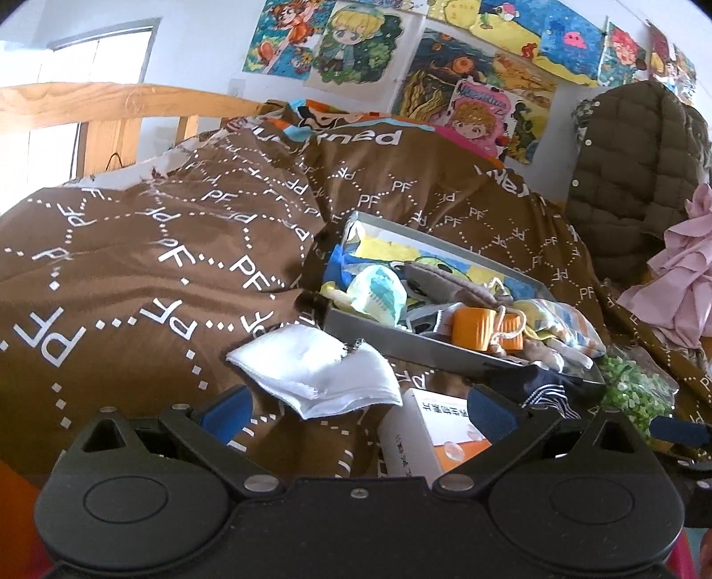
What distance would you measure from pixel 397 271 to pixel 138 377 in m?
0.367

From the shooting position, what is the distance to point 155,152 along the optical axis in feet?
3.439

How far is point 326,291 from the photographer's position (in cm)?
29.1

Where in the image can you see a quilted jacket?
[637,147]

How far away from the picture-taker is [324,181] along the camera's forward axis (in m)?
0.536

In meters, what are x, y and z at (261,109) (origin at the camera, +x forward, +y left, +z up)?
(0.835, 0.293, 0.586)

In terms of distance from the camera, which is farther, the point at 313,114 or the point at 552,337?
the point at 313,114

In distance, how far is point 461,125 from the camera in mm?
986

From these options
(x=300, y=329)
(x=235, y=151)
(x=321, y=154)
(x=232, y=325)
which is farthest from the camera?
(x=321, y=154)

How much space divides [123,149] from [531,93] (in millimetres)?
1231

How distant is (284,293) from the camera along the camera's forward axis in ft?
0.902

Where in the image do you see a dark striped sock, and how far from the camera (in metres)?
(543, 392), 0.295 metres

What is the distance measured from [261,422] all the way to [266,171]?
15.80 inches

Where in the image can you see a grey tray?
(450, 354)

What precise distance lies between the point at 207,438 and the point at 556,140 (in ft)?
4.430

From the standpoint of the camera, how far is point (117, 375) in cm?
12.8

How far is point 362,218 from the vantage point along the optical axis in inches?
19.44

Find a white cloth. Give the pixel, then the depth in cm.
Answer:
(321,374), 21.6 cm

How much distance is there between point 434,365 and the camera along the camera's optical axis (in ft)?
1.032

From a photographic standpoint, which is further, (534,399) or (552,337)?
(552,337)

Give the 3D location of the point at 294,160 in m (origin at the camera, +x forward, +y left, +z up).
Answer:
(0.562, 0.120, 0.269)
